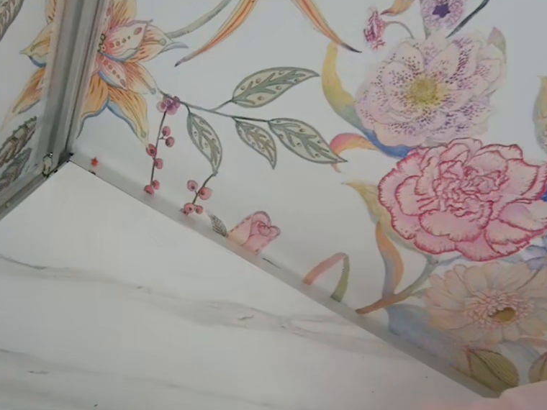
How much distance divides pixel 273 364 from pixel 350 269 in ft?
0.590

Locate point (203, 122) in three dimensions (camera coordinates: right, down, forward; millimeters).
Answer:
(-86, -89, 570)

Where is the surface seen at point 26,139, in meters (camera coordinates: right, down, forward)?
(-0.301, -0.077, 0.541)

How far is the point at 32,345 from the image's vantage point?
35.9 centimetres

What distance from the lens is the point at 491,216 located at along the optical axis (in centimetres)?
57.5

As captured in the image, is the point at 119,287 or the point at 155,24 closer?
the point at 119,287

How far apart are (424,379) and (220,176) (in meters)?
0.307

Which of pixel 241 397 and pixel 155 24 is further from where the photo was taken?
pixel 155 24

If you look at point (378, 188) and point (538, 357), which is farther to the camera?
point (538, 357)

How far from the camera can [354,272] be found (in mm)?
622

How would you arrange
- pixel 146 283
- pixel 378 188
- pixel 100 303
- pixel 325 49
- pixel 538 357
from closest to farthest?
pixel 100 303
pixel 146 283
pixel 325 49
pixel 378 188
pixel 538 357

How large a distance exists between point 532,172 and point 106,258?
42.2 centimetres

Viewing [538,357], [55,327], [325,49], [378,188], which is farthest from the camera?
[538,357]

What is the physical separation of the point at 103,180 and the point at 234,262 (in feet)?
0.602

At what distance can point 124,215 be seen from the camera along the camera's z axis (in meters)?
0.536

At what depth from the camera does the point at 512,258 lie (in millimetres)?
591

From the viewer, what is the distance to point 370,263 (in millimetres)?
614

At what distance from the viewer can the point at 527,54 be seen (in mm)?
507

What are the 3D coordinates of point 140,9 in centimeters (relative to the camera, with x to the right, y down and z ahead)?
(-14.8, -20.0, 52.5)

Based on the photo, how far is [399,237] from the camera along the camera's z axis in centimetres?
59.7

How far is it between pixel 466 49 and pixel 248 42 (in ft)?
0.645

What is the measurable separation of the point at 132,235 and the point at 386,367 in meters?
0.306

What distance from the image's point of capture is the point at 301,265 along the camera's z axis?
0.629 m
